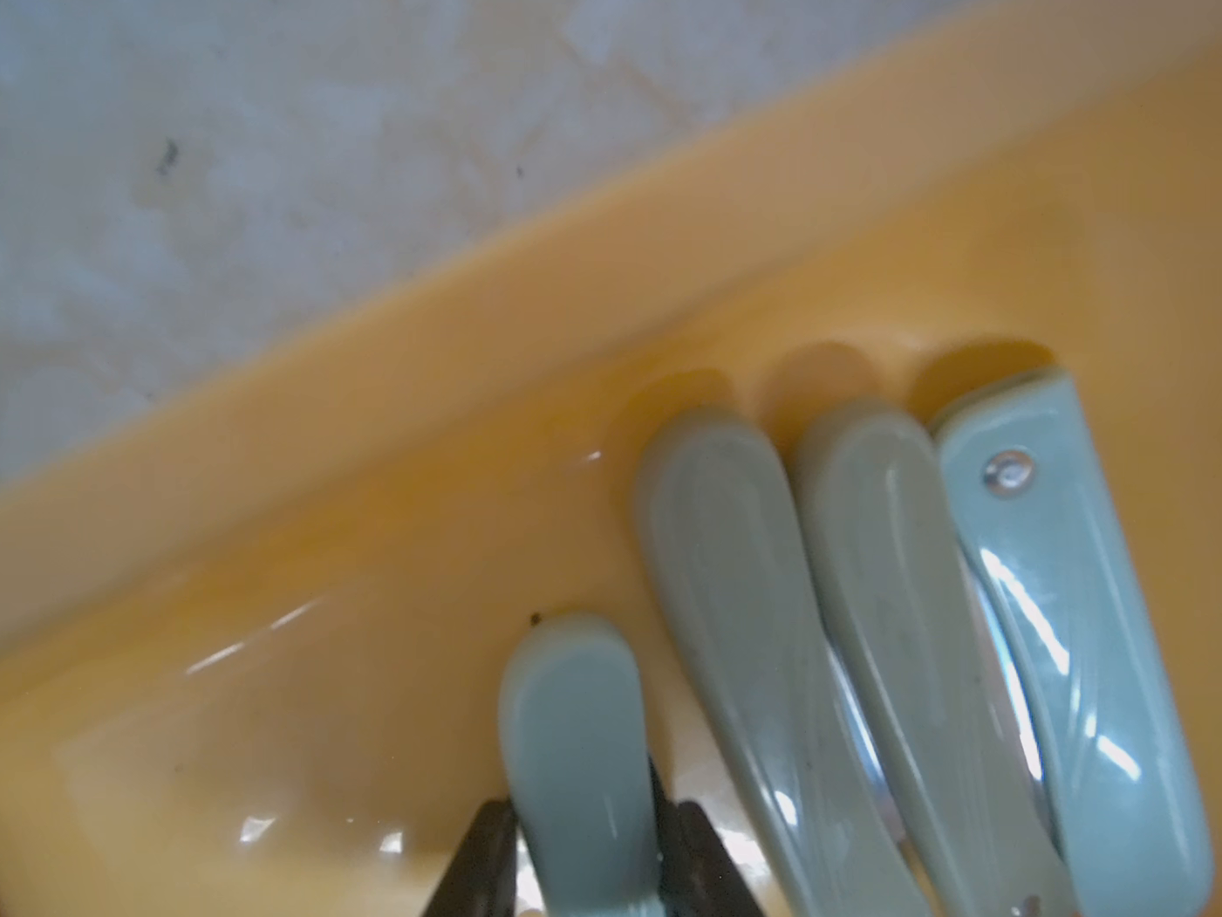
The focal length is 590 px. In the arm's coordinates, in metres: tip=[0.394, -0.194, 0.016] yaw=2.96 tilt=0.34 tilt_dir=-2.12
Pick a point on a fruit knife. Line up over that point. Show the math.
Fruit knife: at (570, 713)
Going straight down, the gripper lands at: (567, 809)
Offset right in the picture ≈ 0.000 m
Offset up in the picture ≈ 0.021 m
Picture right, in the arm's axes = (cos(yaw), sin(yaw)) = (cos(2.96), sin(2.96)) = (-0.984, 0.181)
Picture up, in the arm's axes = (-sin(yaw), cos(yaw)) = (-0.181, -0.984)
Move = offset right * picture right + offset up * picture up = 0.000 * (-0.984, 0.181) + 0.021 * (-0.181, -0.984) = (-0.004, -0.021) m
New position = tip + move = (0.394, -0.194) + (-0.004, -0.021) = (0.390, -0.215) m
Length of the move = sqrt((-0.004)^2 + (-0.021)^2) = 0.021 m
Lined up to begin with (within 0.02 m)? 0.021 >= 0.02, so no
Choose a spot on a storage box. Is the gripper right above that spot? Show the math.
Storage box: at (348, 476)
Going straight down, the gripper lands at: (567, 809)
Offset right in the picture ≈ -0.031 m
Offset up in the picture ≈ 0.051 m
Picture right, in the arm's axes = (cos(yaw), sin(yaw)) = (cos(2.96), sin(2.96)) = (-0.984, 0.181)
Picture up, in the arm's axes = (-sin(yaw), cos(yaw)) = (-0.181, -0.984)
Move = offset right * picture right + offset up * picture up = -0.031 * (-0.984, 0.181) + 0.051 * (-0.181, -0.984) = (0.021, -0.056) m
New position = tip + move = (0.394, -0.194) + (0.021, -0.056) = (0.415, -0.250) m
Length of the move = sqrt(0.021^2 + (-0.056)^2) = 0.060 m
Lined up (within 0.02 m)? 0.060 >= 0.02, so no
